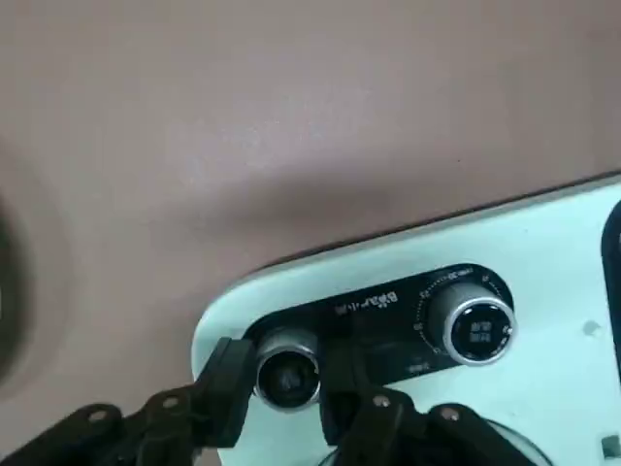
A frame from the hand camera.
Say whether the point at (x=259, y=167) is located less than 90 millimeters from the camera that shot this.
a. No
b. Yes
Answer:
a
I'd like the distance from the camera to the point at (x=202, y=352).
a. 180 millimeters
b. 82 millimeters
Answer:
a
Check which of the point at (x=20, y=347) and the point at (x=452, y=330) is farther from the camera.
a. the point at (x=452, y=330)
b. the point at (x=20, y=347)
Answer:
b
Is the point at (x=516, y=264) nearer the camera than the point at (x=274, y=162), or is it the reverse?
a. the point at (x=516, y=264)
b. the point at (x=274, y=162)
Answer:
a
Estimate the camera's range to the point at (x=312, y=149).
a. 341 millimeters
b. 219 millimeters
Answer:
b
